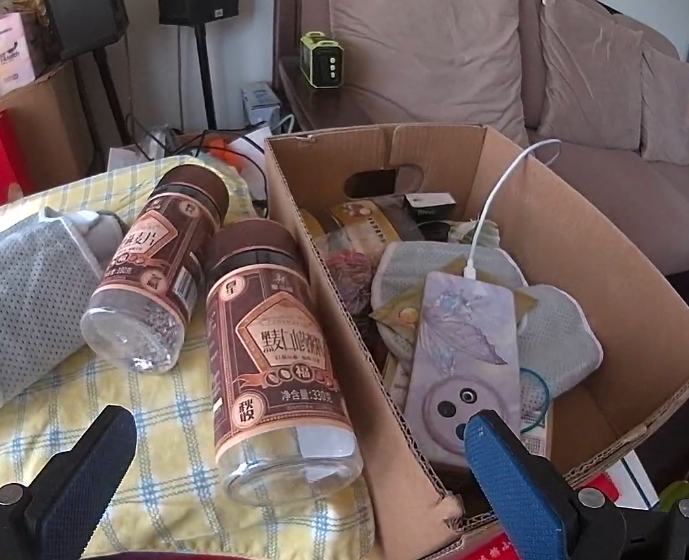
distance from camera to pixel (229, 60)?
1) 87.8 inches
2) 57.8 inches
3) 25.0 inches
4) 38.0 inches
4
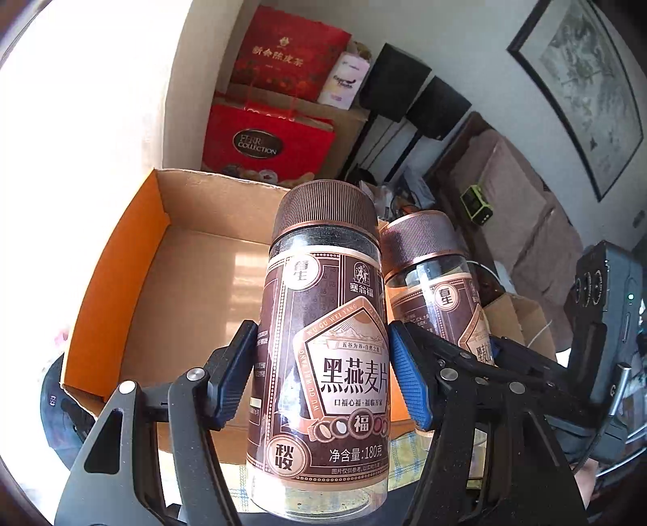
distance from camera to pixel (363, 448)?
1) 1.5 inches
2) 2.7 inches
2
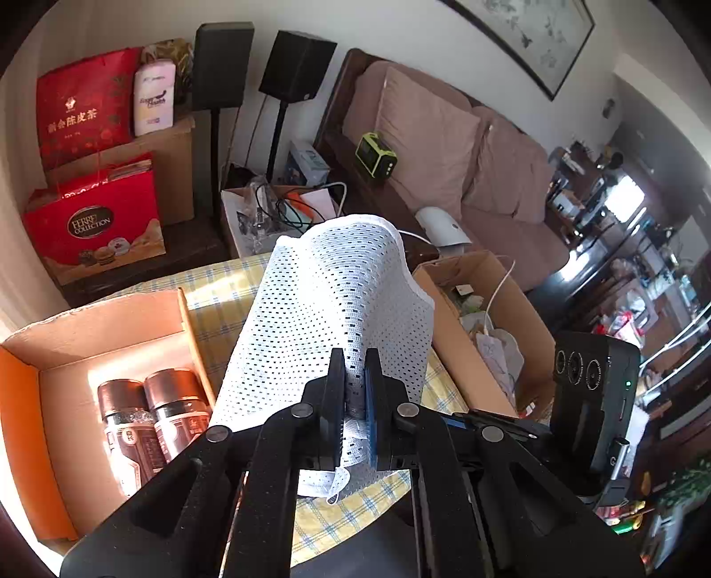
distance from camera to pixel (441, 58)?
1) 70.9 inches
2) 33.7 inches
2
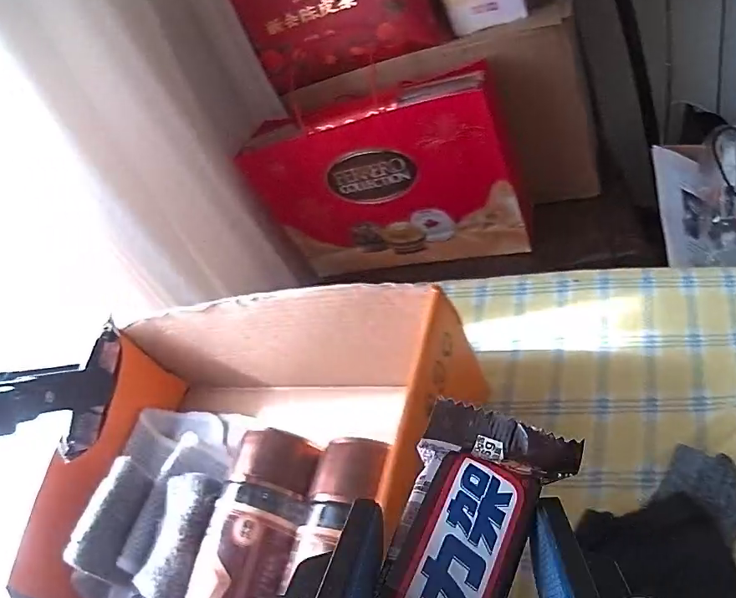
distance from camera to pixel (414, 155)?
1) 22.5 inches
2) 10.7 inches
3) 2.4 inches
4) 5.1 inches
1
